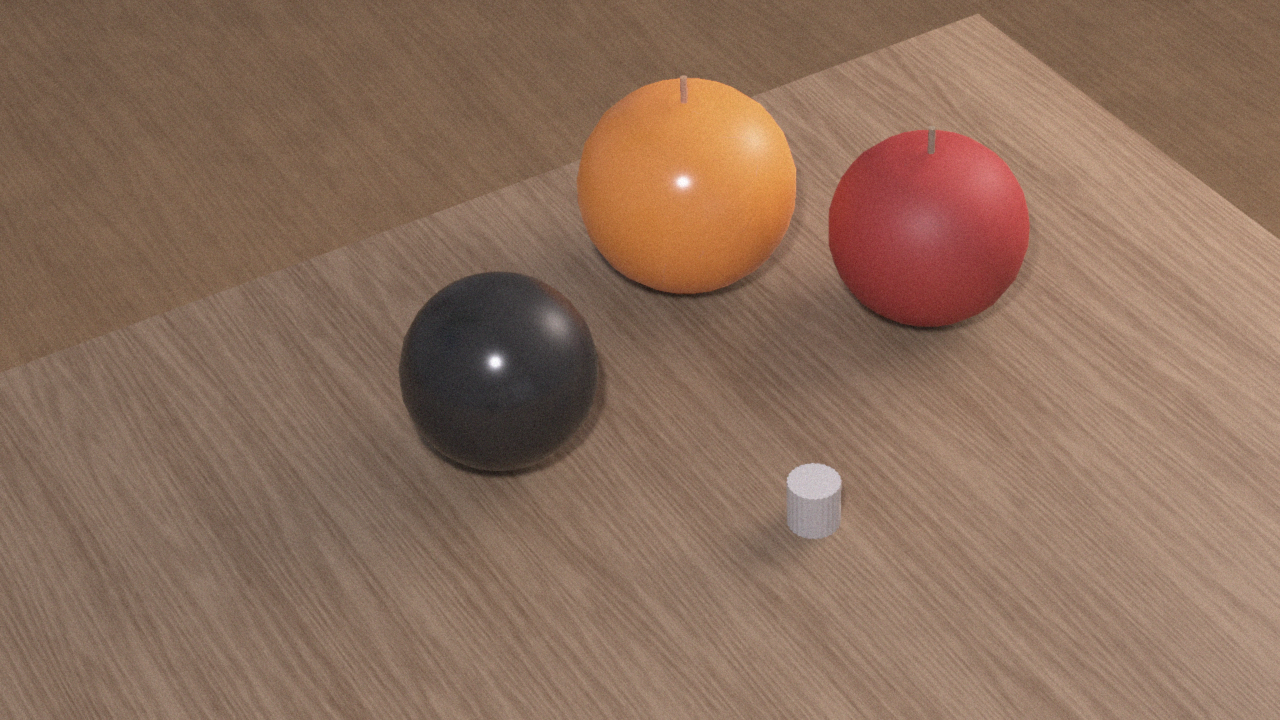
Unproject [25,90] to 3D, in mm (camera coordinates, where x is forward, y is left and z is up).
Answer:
(2368, 522, 229)

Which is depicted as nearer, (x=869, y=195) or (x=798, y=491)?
(x=798, y=491)

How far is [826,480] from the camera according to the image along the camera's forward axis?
908 millimetres

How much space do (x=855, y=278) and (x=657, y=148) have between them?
0.08m

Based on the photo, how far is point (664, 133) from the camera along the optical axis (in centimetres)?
97.2

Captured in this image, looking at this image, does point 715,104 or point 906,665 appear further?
point 715,104

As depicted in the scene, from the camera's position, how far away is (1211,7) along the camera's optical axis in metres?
2.40

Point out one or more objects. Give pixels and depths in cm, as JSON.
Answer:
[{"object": "cap", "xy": [813, 501], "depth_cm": 90.2}]

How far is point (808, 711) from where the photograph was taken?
2.796ft

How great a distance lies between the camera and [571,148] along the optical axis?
227.3 centimetres

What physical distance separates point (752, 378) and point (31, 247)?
132.6 centimetres

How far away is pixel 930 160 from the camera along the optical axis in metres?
0.96

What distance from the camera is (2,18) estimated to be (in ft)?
8.07

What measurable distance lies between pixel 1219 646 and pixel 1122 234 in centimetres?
21.5

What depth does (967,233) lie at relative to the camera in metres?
0.95

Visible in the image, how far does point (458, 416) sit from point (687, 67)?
58.40 inches

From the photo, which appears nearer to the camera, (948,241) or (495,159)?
(948,241)

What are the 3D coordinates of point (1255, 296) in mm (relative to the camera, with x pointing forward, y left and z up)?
(1003, -221, 23)
